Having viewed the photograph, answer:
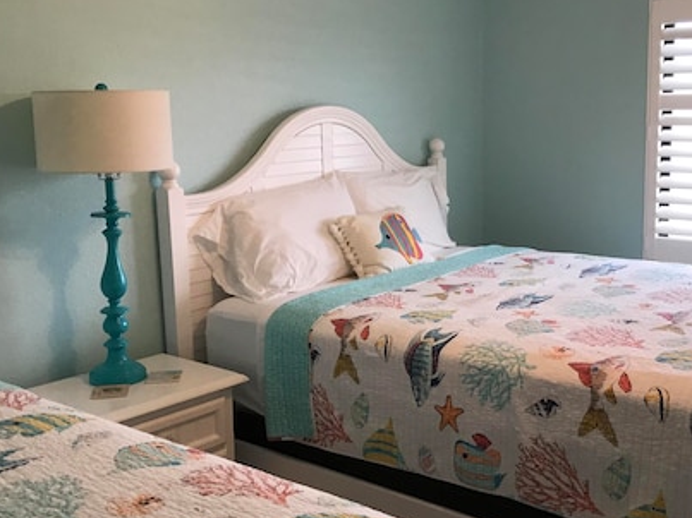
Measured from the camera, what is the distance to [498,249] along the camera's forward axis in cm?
374

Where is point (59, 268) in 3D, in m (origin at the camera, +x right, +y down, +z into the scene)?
(-0.91, 0.03, 2.89)

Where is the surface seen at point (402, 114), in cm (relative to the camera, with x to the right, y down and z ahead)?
(27, -67, 409)

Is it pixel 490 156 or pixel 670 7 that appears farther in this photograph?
pixel 490 156

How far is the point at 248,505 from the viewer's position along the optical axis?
4.92ft

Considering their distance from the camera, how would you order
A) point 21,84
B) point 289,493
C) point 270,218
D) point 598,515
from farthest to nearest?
point 270,218, point 21,84, point 598,515, point 289,493

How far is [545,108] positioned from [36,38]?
2.46 meters

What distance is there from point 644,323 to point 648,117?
1.66m

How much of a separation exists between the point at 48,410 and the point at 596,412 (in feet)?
4.24

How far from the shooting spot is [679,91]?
383 centimetres

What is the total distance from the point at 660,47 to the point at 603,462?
2.38 metres

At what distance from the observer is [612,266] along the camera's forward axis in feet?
11.0

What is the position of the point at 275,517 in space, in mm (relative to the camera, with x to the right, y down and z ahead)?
(-114, 422, 1451)

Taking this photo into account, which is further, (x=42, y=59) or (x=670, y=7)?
(x=670, y=7)

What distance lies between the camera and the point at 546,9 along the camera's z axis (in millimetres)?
4222

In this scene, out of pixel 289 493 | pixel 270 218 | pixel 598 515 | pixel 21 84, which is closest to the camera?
pixel 289 493

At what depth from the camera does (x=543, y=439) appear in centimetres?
224

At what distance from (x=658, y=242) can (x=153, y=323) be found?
229cm

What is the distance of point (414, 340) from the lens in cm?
254

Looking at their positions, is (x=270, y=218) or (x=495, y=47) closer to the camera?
(x=270, y=218)

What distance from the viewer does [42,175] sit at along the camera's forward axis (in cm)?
282

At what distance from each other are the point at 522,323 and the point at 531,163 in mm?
1950

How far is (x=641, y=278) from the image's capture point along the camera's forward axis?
3.15 m
